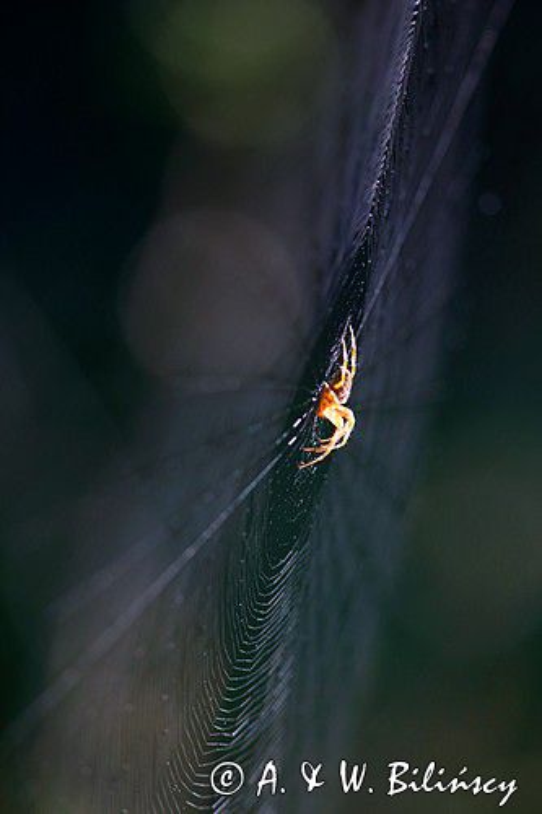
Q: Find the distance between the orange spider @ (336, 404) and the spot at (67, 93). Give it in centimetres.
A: 5.8 centimetres
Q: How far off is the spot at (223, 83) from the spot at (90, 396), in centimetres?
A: 5.1 centimetres
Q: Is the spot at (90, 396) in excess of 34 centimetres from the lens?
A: no
